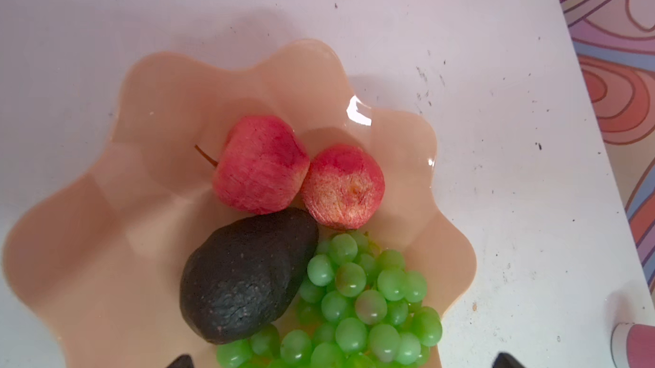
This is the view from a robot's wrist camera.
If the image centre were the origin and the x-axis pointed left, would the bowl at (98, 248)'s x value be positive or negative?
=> positive
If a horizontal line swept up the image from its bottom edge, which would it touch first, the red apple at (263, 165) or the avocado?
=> the avocado
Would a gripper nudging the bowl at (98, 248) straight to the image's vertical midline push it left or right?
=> right
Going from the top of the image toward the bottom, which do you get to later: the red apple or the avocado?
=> the avocado
